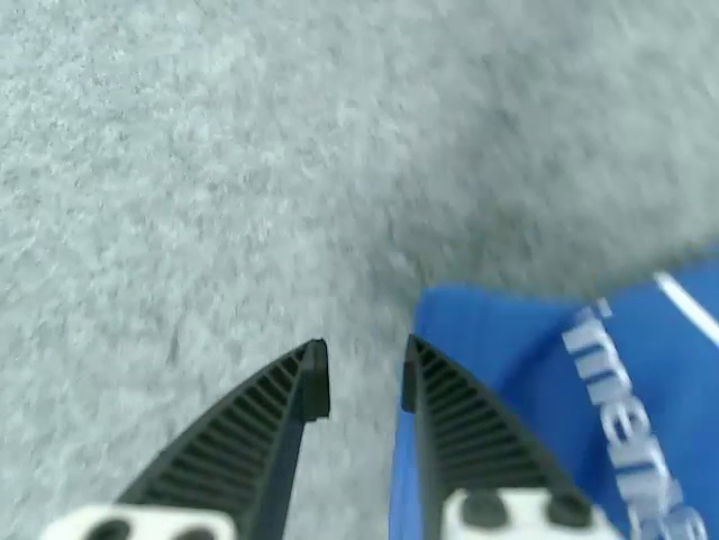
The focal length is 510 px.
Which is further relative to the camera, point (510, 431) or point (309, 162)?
point (309, 162)

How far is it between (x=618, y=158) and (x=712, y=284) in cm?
5.4

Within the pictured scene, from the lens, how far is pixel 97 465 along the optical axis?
19.5 centimetres

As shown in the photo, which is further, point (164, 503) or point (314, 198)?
point (314, 198)

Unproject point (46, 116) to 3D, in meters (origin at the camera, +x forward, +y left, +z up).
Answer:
(0.222, 0.136, 0.068)

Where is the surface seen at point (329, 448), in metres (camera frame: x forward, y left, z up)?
(0.185, 0.010, -0.064)

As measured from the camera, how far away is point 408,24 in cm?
20.5

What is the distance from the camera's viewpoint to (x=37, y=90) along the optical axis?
22.5cm

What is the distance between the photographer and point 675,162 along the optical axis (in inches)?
7.20

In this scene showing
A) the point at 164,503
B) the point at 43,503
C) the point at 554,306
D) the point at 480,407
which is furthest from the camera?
the point at 43,503

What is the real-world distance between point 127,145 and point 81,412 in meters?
0.109

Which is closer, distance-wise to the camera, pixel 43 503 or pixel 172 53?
pixel 43 503

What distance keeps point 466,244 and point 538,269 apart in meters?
0.027

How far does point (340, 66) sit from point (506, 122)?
0.228ft

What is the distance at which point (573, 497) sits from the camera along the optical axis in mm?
77

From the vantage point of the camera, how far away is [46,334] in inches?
8.14

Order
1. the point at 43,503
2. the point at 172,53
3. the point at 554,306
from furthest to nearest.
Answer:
the point at 172,53 → the point at 43,503 → the point at 554,306

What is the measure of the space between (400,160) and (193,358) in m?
0.111

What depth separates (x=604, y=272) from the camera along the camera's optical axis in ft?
0.594

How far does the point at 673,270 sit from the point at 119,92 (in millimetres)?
229

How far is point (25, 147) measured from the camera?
0.221 m

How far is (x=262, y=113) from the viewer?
0.683ft

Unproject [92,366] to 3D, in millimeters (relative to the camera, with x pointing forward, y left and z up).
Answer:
(202, 105, -37)
